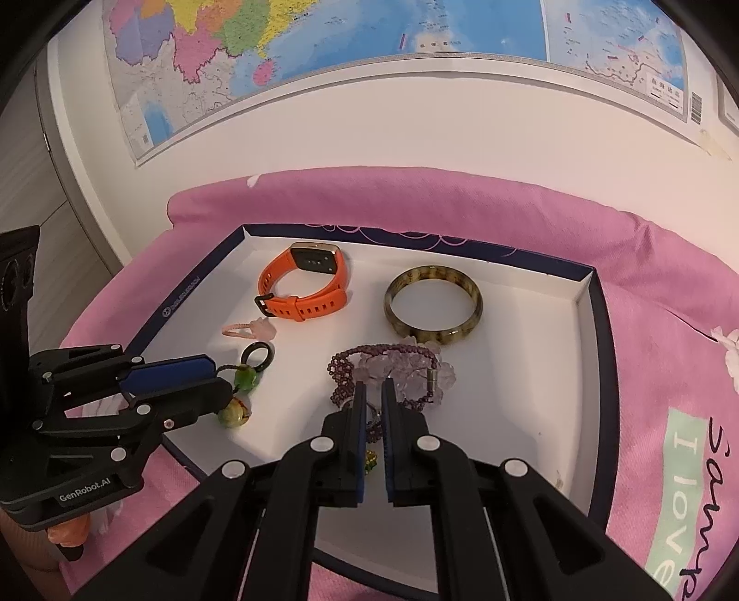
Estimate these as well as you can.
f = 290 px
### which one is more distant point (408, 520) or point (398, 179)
point (398, 179)

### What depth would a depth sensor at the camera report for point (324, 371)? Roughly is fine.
16 centimeters

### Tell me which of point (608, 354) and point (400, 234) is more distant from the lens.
point (400, 234)

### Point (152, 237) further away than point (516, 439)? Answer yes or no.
yes

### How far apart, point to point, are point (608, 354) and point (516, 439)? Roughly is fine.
6 centimeters

